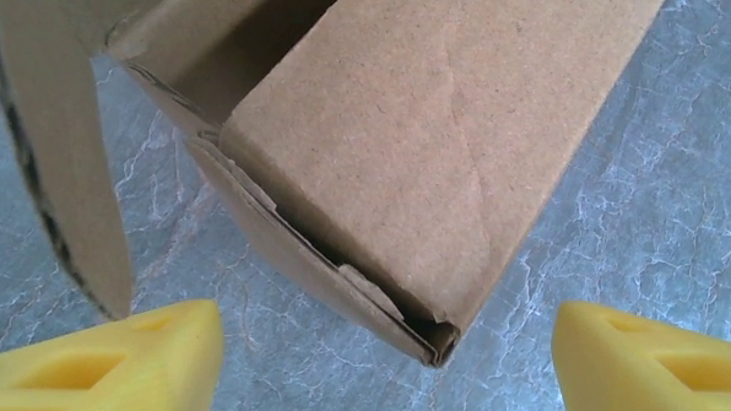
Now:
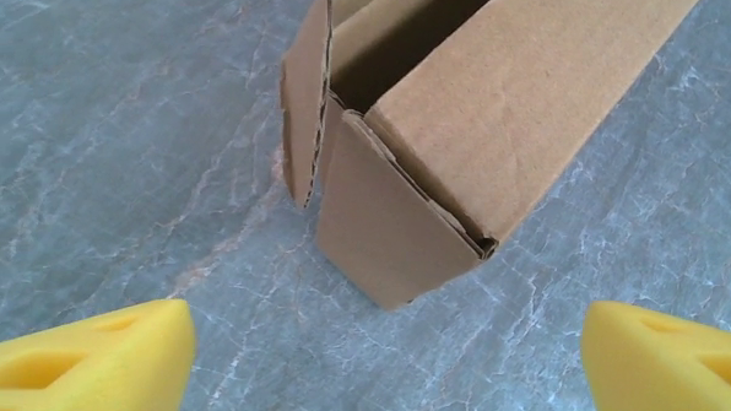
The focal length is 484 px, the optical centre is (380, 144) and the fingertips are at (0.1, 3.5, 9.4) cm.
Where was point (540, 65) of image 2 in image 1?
[506, 15]
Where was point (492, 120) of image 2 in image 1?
[434, 119]
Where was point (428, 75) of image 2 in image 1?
[320, 55]
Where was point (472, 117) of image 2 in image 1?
[401, 117]
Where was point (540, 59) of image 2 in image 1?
[505, 5]
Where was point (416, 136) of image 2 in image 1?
[305, 166]
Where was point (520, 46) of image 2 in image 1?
out of view
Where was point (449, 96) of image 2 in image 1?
[359, 86]
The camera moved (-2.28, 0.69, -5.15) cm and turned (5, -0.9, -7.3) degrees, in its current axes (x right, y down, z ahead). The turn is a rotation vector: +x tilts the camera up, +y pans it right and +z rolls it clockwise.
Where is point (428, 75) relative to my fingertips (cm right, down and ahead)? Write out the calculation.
Match in image 1: (320, 55)
Lens distortion: small
With the camera's turn undone = (320, 55) rotated by (-5, 0.9, 7.3) degrees = (337, 92)
Shift in x = 337 - 428 = -91 px
Pixels from centre = 337 - 380 = -43 px
Depth = (focal length × move right - pixels from centre × move ahead) / shift = (484 × (-2.28) - (-43) × (-5.15)) / (-91) = (-1103.52 - 221.45) / (-91) = -1324.97 / (-91) = 14.6 cm
Right of the camera = (x - centre x) × depth / focal length = (428 - 380) × 14.6 / 484 = 1.4 cm
Down from the camera = (y - centre y) × depth / focal length = (75 - 144) × 14.6 / 484 = -2.1 cm
From the fingertips = (right, down, depth) - fingertips = (1.4, -2.1, 14.6) - (0.1, 3.5, 9.4) = (1.3, -5.6, 5.2) cm
Is that point where the fingertips would close? no
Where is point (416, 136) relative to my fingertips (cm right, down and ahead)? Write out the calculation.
Match in image 1: (305, 166)
Lens distortion: small
With the camera's turn undone = (305, 166) rotated by (-5, 0.9, 7.3) degrees = (307, 199)
Shift in x = 307 - 416 = -109 px
Pixels from centre = 307 - 380 = -73 px
Depth = (focal length × move right - pixels from centre × move ahead) / shift = (484 × (-2.28) - (-73) × (-5.15)) / (-109) = (-1103.52 - 375.95) / (-109) = -1479.47 / (-109) = 13.6 cm
Right of the camera = (x - centre x) × depth / focal length = (416 - 380) × 13.6 / 484 = 1.0 cm
Down from the camera = (y - centre y) × depth / focal length = (136 - 144) × 13.6 / 484 = -0.2 cm
From the fingertips = (right, down, depth) - fingertips = (1.0, -0.2, 13.6) - (0.1, 3.5, 9.4) = (0.9, -3.7, 4.2) cm
Is that point where the fingertips would close? no
